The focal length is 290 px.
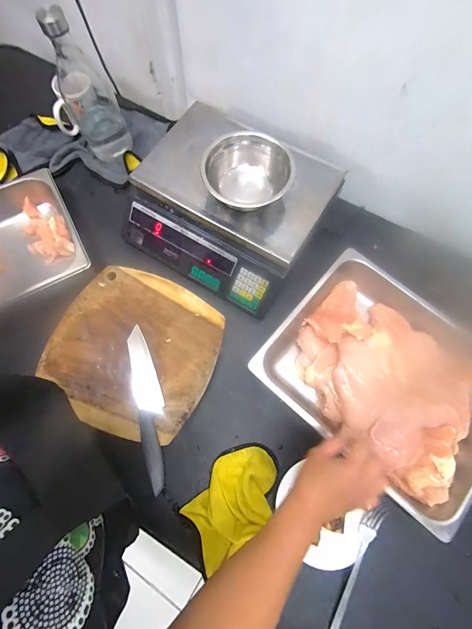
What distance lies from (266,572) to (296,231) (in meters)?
0.460

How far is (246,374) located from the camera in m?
0.547

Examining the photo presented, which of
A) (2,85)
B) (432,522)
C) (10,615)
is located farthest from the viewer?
(2,85)

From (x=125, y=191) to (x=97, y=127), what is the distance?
6.12 inches

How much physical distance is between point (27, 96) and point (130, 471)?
1.076 meters

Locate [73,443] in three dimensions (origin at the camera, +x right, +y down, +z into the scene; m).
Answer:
(-0.144, 0.114, 0.255)

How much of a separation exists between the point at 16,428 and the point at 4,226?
57.7 cm

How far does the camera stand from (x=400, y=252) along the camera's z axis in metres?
0.633

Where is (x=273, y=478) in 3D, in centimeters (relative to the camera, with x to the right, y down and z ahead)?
(6.1, 27.2, 48.5)

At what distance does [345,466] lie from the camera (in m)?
0.358

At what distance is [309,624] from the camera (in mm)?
450

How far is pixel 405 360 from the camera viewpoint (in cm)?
52.1

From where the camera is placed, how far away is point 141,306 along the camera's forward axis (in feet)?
1.807

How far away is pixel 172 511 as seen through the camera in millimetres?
467

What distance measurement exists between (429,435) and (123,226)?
26.79 inches

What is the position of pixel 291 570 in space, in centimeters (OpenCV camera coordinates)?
(6.0, 27.7, 31.8)

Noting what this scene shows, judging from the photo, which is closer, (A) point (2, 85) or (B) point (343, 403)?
(B) point (343, 403)

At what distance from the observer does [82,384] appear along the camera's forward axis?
507mm

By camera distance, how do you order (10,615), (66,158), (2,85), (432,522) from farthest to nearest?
(2,85) → (66,158) → (432,522) → (10,615)

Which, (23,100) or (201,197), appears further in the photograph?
(23,100)

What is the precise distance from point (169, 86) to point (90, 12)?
25.9 centimetres

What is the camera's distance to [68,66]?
581 millimetres

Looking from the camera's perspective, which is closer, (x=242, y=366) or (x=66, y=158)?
(x=242, y=366)
